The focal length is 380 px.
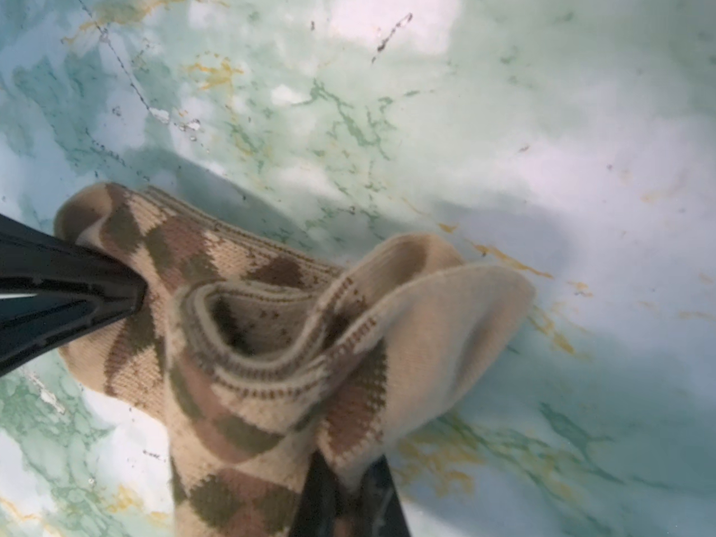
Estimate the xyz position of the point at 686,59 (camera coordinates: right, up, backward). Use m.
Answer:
(0.069, 0.042, -0.082)

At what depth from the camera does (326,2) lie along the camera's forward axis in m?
0.108

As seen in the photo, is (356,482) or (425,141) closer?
(356,482)

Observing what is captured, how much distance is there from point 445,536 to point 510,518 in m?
0.019

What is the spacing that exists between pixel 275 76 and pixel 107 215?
0.233ft

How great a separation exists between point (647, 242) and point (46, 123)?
0.731ft

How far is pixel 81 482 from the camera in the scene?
0.170m

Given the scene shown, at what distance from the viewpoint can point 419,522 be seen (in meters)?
0.113

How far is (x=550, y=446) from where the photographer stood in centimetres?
9.9

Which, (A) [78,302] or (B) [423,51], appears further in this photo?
(A) [78,302]

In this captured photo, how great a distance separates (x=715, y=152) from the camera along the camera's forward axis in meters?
0.082

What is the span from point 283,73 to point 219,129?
0.029 meters

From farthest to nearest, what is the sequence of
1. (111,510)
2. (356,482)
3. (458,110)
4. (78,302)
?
(111,510), (78,302), (458,110), (356,482)

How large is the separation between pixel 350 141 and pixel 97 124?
0.371 ft

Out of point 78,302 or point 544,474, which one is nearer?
point 544,474

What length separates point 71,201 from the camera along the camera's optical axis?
124mm

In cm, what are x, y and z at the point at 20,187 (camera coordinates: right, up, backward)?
(-16.0, 3.6, -16.8)

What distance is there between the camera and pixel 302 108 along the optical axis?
0.114 meters

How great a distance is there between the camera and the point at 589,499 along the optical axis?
9.7 cm

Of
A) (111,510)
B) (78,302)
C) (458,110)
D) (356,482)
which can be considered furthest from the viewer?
(111,510)

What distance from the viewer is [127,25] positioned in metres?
0.136

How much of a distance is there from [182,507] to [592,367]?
108 mm

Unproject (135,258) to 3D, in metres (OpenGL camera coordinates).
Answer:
(-0.073, 0.003, -0.120)
